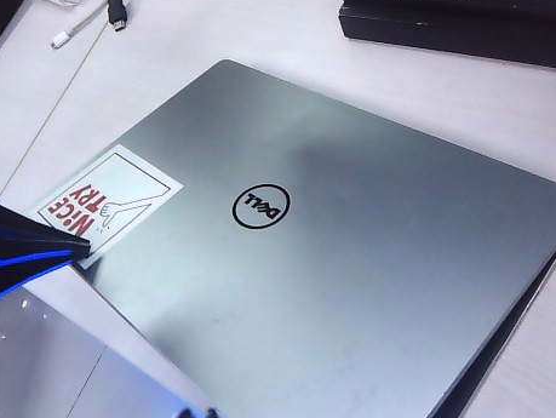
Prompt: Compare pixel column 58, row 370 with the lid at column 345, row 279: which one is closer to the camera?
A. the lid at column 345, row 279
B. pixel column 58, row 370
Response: A. the lid at column 345, row 279

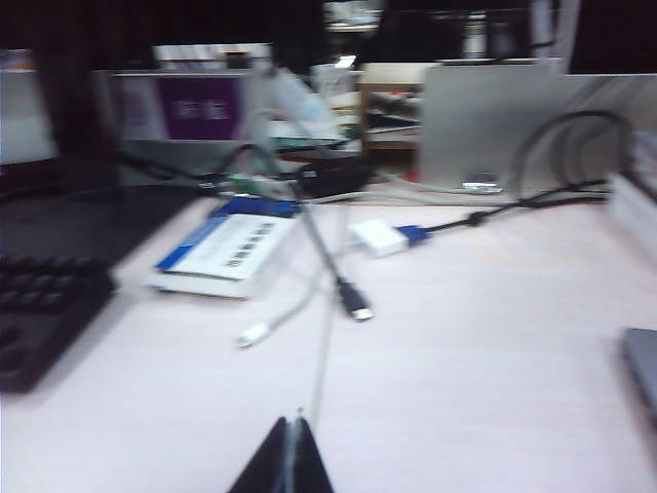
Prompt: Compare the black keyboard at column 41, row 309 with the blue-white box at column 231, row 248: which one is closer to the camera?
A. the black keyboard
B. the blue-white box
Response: A. the black keyboard

